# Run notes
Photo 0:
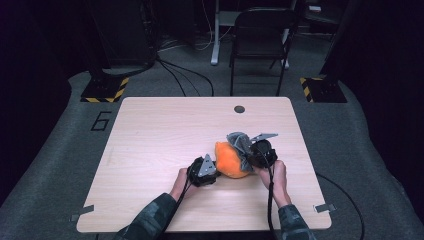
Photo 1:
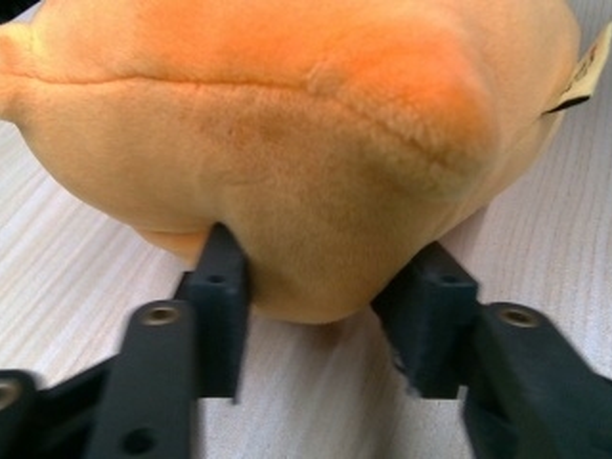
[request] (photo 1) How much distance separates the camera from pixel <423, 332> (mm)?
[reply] 74
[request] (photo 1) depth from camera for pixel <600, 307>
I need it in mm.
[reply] 114
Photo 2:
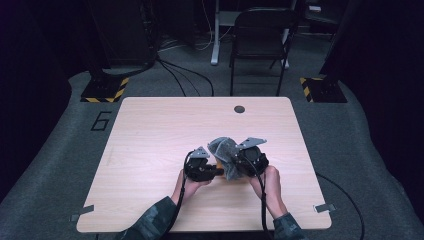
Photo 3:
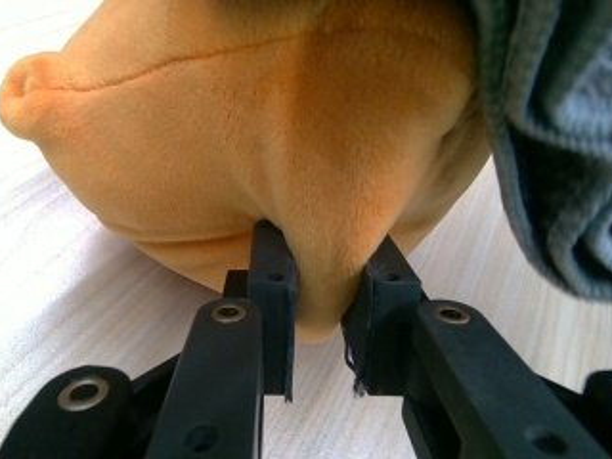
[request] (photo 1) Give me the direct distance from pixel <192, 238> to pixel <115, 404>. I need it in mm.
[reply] 56
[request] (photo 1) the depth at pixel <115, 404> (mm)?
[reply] 50
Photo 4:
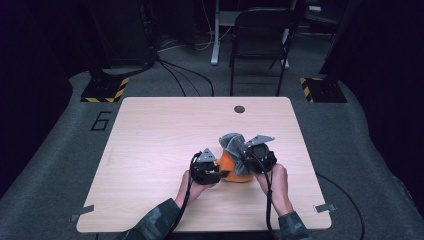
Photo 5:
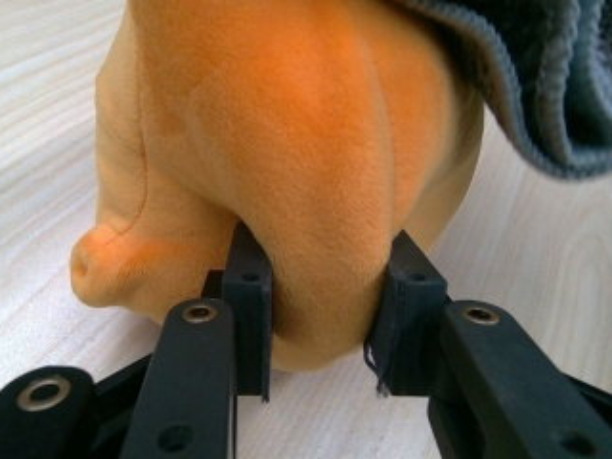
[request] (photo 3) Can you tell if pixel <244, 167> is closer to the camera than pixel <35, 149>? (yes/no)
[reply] Yes.
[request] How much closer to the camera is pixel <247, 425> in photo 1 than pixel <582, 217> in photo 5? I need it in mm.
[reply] 137
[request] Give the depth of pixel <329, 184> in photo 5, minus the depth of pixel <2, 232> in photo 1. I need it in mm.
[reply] -107
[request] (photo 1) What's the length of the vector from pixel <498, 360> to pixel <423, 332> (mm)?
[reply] 14
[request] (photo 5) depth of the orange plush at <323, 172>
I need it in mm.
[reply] 73
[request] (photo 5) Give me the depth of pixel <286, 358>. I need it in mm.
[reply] 93
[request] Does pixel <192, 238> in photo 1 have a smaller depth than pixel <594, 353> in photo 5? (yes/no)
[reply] Yes.
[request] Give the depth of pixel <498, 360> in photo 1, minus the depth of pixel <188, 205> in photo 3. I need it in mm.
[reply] -49
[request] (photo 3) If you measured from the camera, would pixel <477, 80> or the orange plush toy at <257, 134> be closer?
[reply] pixel <477, 80>
